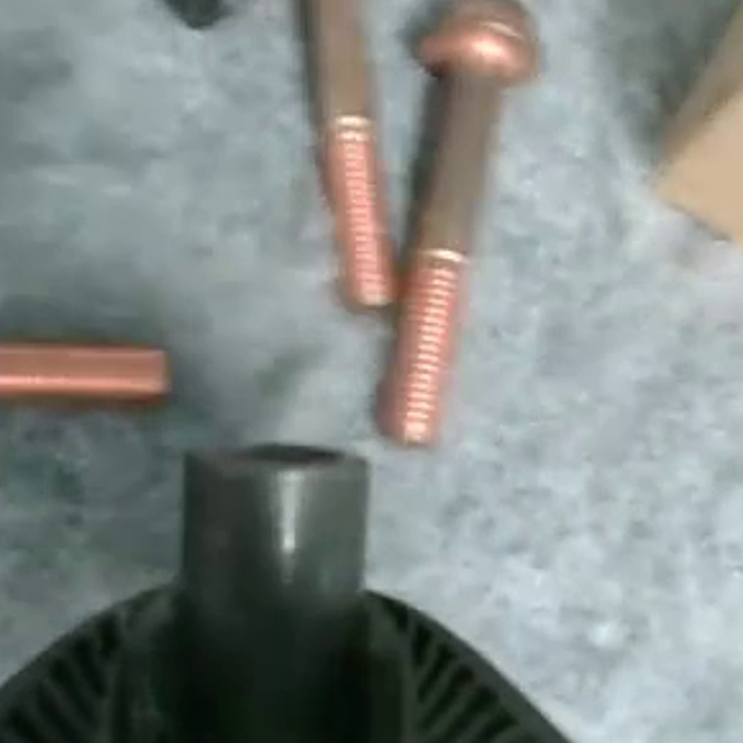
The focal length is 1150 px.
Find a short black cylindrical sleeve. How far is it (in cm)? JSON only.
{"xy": [272, 562], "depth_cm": 10.7}
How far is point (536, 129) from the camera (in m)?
0.193
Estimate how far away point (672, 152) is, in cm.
18.6
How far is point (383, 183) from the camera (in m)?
0.184
